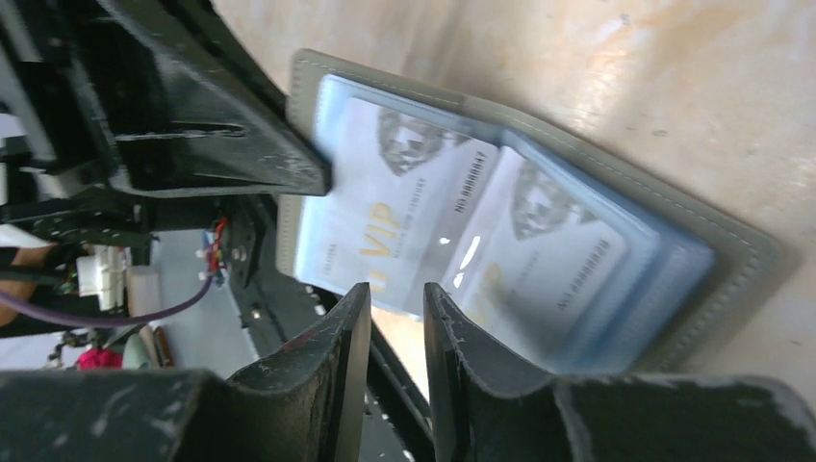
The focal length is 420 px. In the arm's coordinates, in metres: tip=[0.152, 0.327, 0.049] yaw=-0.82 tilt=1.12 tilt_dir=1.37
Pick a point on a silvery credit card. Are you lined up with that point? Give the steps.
Silvery credit card: pixel (539, 254)
Spot straight below the gripper: (458, 282)
Error right in the picture ≈ 0.043 m
Error up in the picture ≈ 0.015 m
Picture right, in the arm's axes = (cos(yaw), sin(yaw)) = (cos(-0.82), sin(-0.82)) = (0.682, -0.731)
Picture up, in the arm's axes = (-sin(yaw), cos(yaw)) = (0.731, 0.682)
Move = error right × picture right + error up × picture up = 0.043 × (0.682, -0.731) + 0.015 × (0.731, 0.682) = (0.040, -0.021) m
New position = tip + move = (0.152, 0.327) + (0.040, -0.021) = (0.192, 0.306) m
Length of the move = √(0.040² + (-0.021)²) = 0.045 m
Lined up (within 0.02 m)? 0.045 ≥ 0.02, so no
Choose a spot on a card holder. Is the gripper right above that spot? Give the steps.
Card holder: pixel (746, 249)
Spot straight below the gripper: (458, 282)
Error right in the picture ≈ 0.091 m
Error up in the picture ≈ 0.019 m
Picture right, in the arm's axes = (cos(yaw), sin(yaw)) = (cos(-0.82), sin(-0.82)) = (0.682, -0.731)
Picture up, in the arm's axes = (-sin(yaw), cos(yaw)) = (0.731, 0.682)
Move = error right × picture right + error up × picture up = 0.091 × (0.682, -0.731) + 0.019 × (0.731, 0.682) = (0.076, -0.054) m
New position = tip + move = (0.152, 0.327) + (0.076, -0.054) = (0.228, 0.273) m
Length of the move = √(0.076² + (-0.054)²) = 0.093 m
Lined up (within 0.02 m)? 0.093 ≥ 0.02, so no
